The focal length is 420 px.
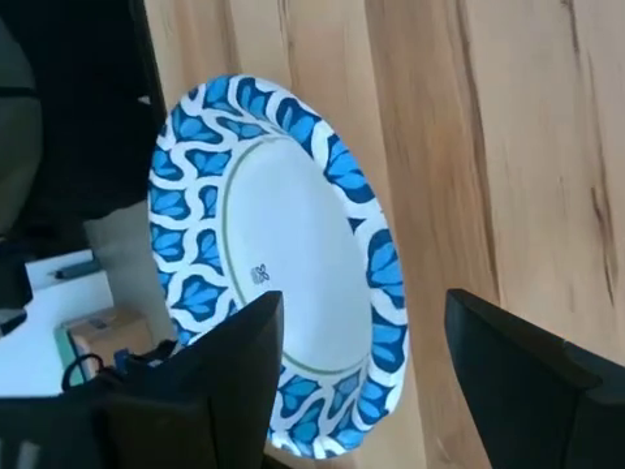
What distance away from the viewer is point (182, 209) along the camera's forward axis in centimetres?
25.7

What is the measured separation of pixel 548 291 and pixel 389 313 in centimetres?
5.9

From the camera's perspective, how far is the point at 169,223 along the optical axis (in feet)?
0.849

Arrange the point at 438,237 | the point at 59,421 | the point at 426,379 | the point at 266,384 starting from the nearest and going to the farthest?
the point at 59,421, the point at 266,384, the point at 438,237, the point at 426,379

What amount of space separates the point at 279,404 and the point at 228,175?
133 millimetres

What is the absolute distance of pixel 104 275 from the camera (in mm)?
3121

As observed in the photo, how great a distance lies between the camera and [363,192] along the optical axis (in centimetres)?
14.2

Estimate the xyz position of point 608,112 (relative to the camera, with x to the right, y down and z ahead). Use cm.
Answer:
(9.0, -3.7, 12.3)

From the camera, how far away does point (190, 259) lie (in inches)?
10.59

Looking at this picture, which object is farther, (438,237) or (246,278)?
(246,278)

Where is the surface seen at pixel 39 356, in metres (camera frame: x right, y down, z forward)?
(-1.740, 0.778, 2.750)

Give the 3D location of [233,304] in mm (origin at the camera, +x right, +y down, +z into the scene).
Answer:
(-50, 45, 276)

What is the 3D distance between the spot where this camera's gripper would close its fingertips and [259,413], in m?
0.040

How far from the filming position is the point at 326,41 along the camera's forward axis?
193 millimetres

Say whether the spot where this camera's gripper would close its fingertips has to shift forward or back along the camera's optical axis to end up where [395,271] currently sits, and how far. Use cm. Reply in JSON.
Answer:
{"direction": "forward", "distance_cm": 3.3}

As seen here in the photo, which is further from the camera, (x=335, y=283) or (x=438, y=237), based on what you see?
(x=335, y=283)

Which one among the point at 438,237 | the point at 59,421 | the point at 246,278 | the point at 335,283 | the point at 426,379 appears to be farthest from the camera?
the point at 246,278

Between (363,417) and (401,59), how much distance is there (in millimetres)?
143

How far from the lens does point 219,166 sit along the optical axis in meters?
0.243

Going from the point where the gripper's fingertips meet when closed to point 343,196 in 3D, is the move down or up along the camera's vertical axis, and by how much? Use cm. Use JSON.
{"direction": "up", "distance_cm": 3.2}

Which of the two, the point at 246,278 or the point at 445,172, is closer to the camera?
the point at 445,172

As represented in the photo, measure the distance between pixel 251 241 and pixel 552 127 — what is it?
0.178m

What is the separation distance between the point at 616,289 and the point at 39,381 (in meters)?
3.279

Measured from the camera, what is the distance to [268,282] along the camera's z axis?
0.264 m

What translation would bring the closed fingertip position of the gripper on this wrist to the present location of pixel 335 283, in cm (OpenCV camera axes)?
(-0.3, 0.7, 11.3)

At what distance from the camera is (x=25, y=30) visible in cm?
56.6
